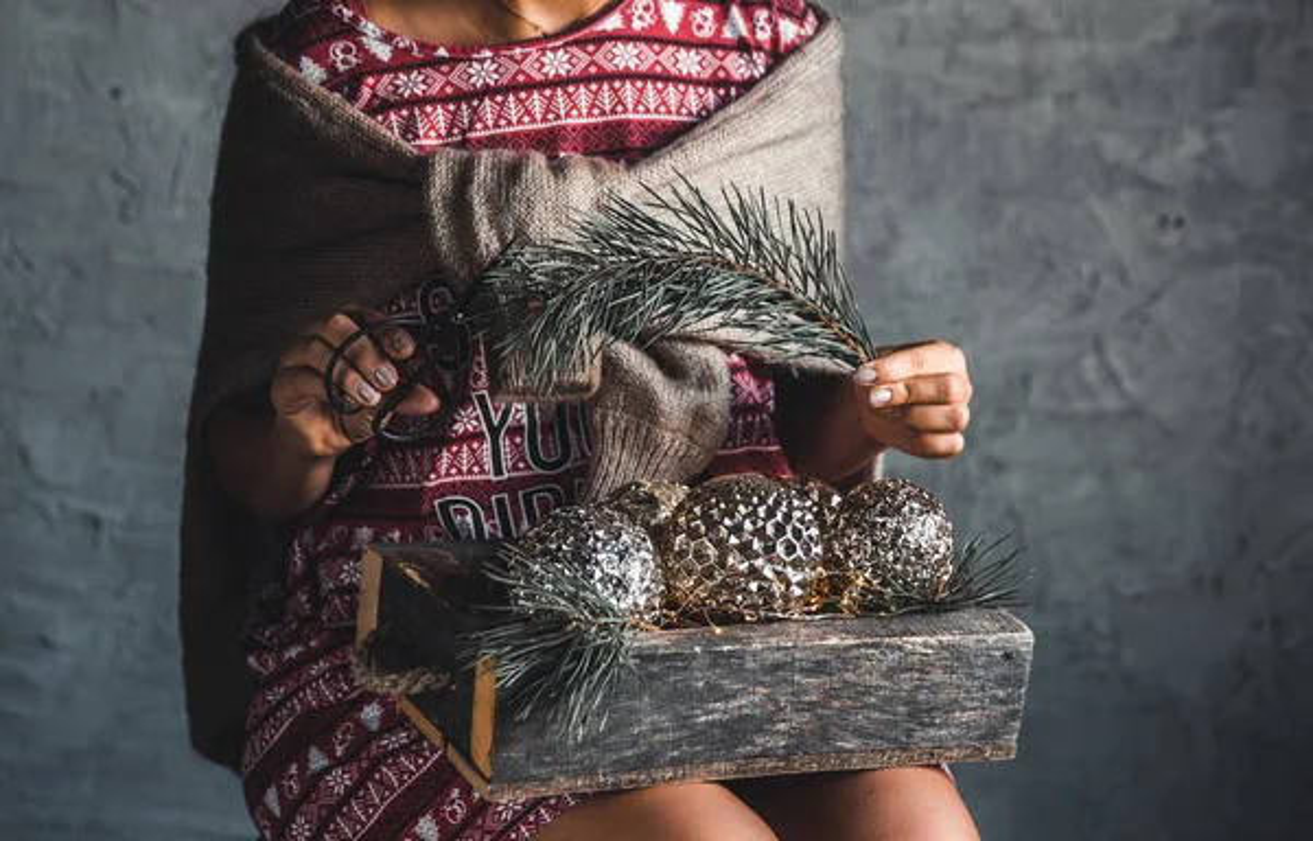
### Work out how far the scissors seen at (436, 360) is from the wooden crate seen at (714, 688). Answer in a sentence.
A string stretched from the scissors seen at (436, 360) to the wooden crate seen at (714, 688) would measure 0.34 m.

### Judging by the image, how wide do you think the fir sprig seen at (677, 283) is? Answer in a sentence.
A gripper closing on the fir sprig seen at (677, 283) needs an opening of about 0.09 m.

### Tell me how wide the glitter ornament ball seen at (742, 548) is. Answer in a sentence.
The true width of the glitter ornament ball seen at (742, 548) is 0.10 m.

